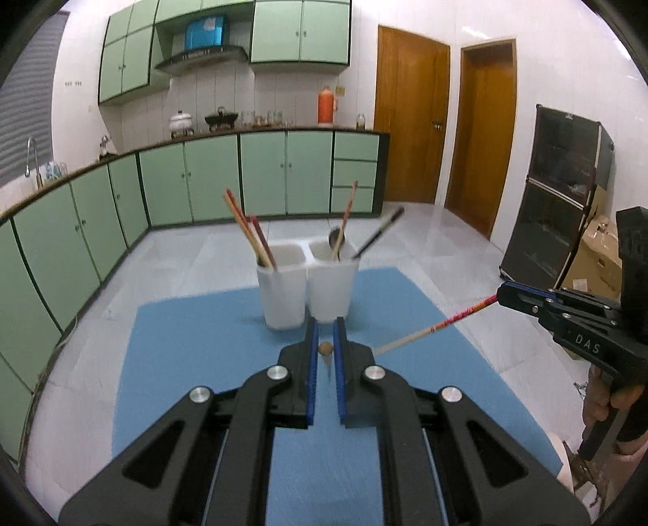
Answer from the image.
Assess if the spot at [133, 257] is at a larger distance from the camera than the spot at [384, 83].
no

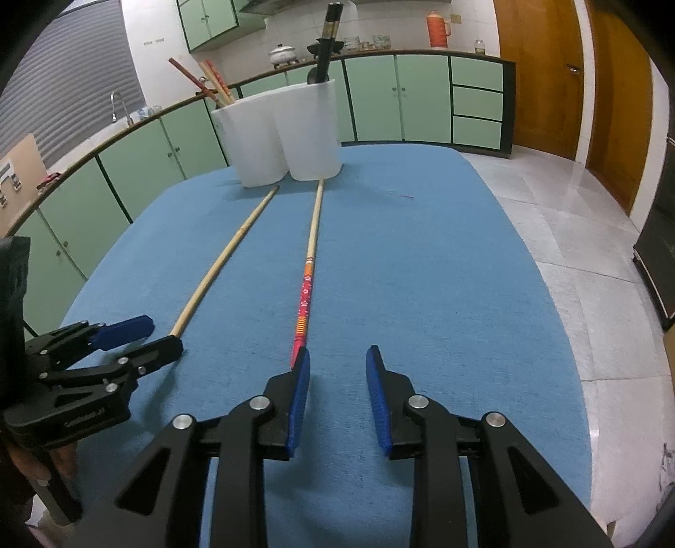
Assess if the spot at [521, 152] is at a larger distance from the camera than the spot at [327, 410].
yes

